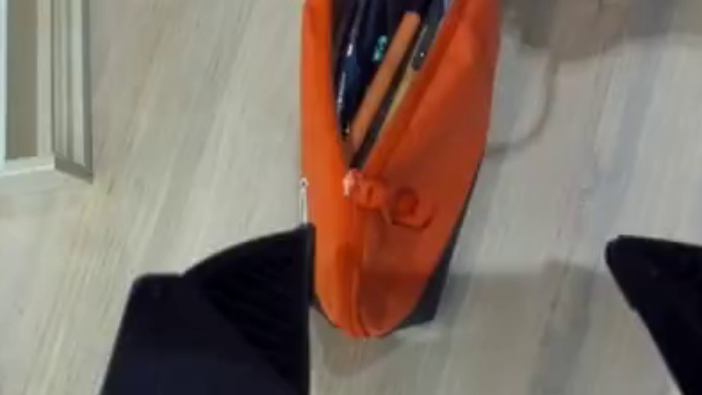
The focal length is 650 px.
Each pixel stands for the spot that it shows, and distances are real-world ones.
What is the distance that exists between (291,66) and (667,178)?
23.2 centimetres

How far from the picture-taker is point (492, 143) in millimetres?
389

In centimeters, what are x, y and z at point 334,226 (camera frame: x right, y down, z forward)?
(-0.8, 1.4, 29.7)

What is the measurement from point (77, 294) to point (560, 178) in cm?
30.8

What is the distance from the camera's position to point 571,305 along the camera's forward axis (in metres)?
0.364

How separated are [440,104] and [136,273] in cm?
22.3

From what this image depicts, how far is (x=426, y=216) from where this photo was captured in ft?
1.088

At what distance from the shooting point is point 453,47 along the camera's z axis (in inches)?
12.51

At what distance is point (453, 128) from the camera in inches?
12.98

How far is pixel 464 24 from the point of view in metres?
0.319

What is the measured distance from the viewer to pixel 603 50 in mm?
390

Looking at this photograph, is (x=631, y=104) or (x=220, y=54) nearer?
(x=631, y=104)

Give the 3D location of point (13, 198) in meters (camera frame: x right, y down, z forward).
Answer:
(-0.232, 0.001, 0.435)

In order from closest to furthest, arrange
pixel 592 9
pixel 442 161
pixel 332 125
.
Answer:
pixel 332 125 < pixel 442 161 < pixel 592 9

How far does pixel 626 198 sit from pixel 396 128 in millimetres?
151

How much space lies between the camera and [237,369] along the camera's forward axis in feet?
0.384

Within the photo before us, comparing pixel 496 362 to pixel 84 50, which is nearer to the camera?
pixel 496 362

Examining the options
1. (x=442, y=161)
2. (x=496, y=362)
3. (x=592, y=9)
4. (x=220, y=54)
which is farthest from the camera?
(x=220, y=54)

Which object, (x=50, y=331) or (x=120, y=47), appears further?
(x=120, y=47)

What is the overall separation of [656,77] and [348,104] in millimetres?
176

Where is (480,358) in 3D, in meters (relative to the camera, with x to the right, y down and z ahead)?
(0.072, 0.090, 0.365)

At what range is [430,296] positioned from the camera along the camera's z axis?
1.182 ft

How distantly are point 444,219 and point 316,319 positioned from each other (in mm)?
99
